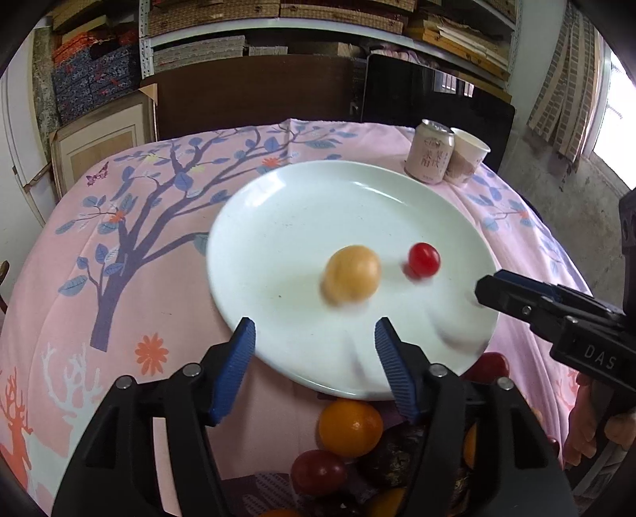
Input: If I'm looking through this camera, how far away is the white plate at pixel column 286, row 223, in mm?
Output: 235
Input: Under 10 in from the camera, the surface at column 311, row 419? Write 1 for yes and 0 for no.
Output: 1
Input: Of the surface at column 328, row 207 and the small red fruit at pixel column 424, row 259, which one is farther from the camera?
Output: surface at column 328, row 207
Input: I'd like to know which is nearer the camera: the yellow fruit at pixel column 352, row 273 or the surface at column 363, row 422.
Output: surface at column 363, row 422
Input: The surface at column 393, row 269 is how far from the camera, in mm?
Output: 212
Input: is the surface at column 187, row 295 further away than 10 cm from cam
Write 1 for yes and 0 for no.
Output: 1
